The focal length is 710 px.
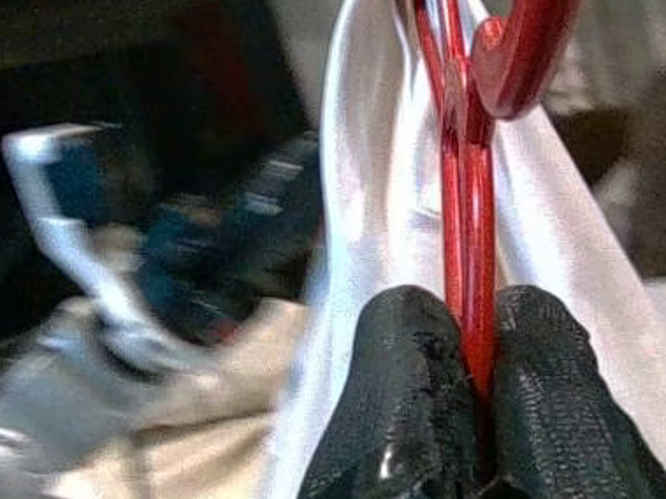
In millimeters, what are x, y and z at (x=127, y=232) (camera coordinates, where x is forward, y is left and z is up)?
(334, 92, 7)

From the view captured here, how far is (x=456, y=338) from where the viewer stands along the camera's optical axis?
0.077 metres

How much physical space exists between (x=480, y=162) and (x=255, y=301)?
0.807ft

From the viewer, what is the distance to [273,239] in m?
0.309

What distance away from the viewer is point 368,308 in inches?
3.36

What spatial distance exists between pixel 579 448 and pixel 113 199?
29.8 centimetres

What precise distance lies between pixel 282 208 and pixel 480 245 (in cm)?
21.8

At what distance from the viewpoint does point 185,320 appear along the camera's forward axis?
325 mm

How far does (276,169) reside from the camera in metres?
0.302

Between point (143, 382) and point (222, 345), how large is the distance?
45 millimetres

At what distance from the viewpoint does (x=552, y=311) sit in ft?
0.266

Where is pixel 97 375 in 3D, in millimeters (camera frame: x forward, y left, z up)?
(344, 108, -59)

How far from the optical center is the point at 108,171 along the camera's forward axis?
13.01 inches

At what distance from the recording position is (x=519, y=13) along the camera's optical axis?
6.0 centimetres

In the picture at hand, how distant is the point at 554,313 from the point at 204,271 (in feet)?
0.825

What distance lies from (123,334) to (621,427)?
29.3 cm

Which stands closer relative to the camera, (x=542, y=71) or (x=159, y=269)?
(x=542, y=71)

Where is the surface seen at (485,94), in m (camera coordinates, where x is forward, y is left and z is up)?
(0.070, -0.015, 0.016)

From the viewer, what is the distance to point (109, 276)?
32.4cm
